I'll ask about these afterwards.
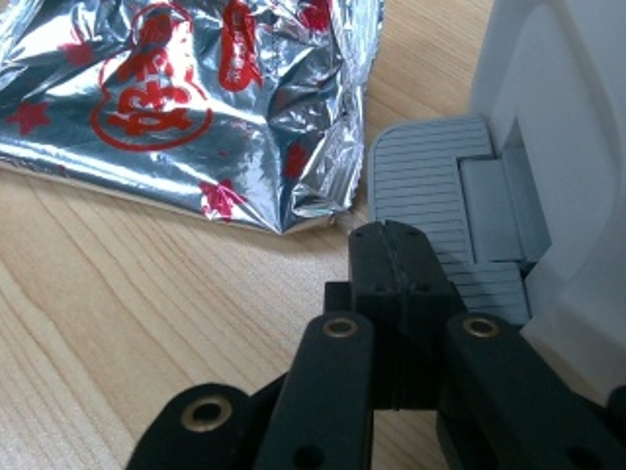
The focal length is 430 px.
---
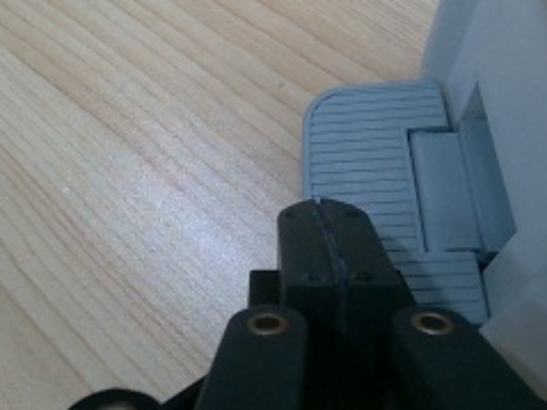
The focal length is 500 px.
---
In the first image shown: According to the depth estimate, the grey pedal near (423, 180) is 4.7 inches from the camera.
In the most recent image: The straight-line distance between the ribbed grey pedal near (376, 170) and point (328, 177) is 0.5 inches.
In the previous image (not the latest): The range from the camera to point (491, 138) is 5.0 inches.
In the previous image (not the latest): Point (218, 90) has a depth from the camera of 6.1 inches.
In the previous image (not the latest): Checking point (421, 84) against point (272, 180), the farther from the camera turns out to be point (421, 84).
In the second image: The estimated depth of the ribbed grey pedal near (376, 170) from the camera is 4.8 inches.
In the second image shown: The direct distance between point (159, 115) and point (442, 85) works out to 3.2 inches.
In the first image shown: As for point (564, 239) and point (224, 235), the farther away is point (224, 235).
